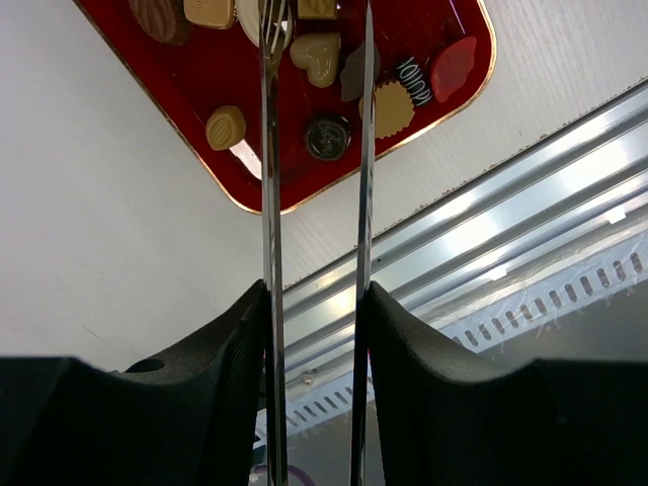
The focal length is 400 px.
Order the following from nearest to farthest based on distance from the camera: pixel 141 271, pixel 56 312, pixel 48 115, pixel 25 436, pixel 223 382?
pixel 25 436 → pixel 223 382 → pixel 48 115 → pixel 141 271 → pixel 56 312

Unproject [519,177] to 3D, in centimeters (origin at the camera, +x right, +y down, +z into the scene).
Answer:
(12.1, -4.2, 24.5)

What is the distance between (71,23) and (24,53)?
0.035 meters

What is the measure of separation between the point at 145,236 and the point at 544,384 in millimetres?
284

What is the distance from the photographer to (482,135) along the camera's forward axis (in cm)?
23.4

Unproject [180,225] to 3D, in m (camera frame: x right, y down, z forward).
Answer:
(-0.099, -0.014, 0.272)

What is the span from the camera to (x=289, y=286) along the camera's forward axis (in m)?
0.293

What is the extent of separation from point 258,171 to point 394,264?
0.369 feet

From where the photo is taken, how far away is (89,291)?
0.304 metres

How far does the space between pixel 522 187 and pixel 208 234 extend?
0.685 ft

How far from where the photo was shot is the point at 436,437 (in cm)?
5.9

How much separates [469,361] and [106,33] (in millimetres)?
226

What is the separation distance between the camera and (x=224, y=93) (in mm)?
228

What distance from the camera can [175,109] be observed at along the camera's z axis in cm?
22.1

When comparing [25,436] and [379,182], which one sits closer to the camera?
[25,436]

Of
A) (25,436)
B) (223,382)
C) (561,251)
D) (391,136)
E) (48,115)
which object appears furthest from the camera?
(561,251)

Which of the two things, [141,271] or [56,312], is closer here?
[141,271]

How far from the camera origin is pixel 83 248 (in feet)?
0.935

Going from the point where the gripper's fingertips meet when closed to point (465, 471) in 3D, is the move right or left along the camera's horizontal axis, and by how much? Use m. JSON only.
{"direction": "right", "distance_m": 0.022}

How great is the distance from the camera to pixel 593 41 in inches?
8.20

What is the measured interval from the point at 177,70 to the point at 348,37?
97 mm

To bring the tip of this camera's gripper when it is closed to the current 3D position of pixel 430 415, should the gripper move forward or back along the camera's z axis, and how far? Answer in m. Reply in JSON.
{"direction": "back", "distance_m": 0.094}

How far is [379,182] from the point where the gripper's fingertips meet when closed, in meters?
0.123

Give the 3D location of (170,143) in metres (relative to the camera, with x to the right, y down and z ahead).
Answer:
(-0.096, -0.063, 0.246)

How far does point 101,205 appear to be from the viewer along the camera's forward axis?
268 millimetres

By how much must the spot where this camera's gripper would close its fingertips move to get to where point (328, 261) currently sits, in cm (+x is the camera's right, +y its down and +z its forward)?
(0.6, -0.7, 13.2)

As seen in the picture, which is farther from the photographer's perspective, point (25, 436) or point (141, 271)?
point (141, 271)
